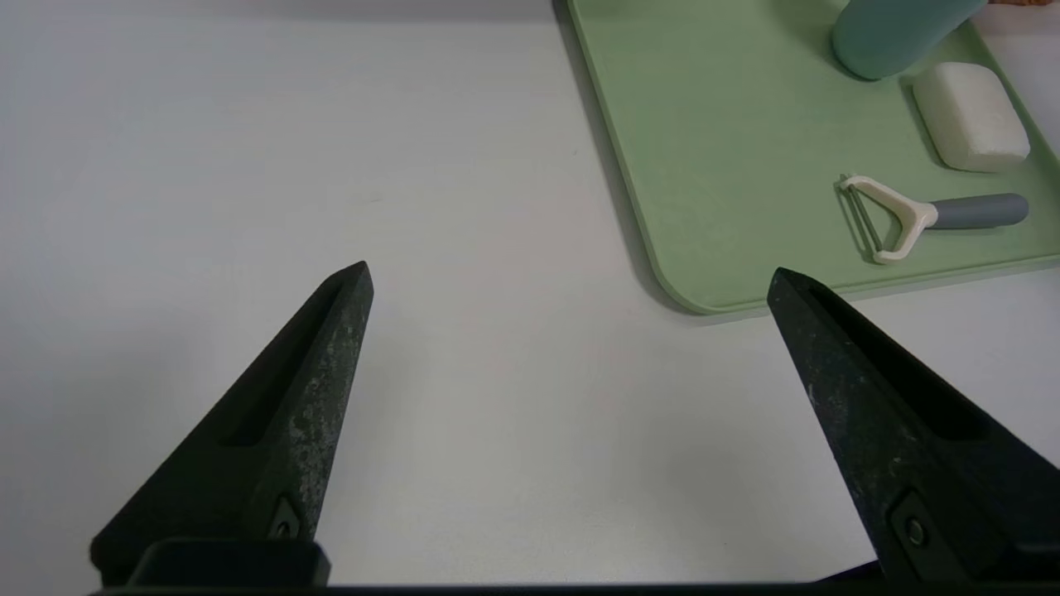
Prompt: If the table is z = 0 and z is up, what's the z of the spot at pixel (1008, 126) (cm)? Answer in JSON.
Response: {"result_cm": 2.8}

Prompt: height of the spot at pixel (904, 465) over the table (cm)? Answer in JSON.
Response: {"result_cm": 18.6}

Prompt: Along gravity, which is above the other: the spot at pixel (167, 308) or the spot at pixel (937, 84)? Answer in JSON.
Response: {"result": "spot at pixel (937, 84)"}

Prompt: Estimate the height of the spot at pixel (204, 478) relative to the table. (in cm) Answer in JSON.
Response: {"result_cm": 17.7}

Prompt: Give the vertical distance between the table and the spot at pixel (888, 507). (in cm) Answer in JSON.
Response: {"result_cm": 17.9}

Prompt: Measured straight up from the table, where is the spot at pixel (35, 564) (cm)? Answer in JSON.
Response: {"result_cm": 0.0}

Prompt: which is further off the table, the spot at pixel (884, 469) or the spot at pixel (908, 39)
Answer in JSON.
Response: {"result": "spot at pixel (884, 469)"}

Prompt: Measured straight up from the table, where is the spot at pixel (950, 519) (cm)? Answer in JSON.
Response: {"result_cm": 19.3}

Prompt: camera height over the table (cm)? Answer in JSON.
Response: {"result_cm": 25.7}

